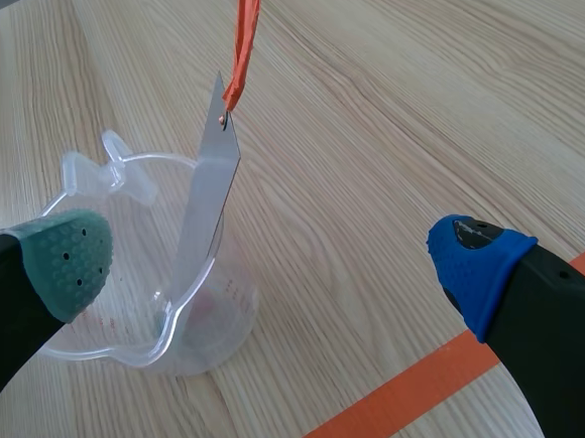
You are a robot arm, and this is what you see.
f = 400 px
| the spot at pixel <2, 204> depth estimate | 33.1cm |
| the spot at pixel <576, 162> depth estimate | 23.0cm |
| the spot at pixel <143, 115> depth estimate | 35.3cm |
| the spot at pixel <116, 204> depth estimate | 19.8cm |
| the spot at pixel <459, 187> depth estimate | 24.0cm |
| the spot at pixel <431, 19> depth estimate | 33.5cm |
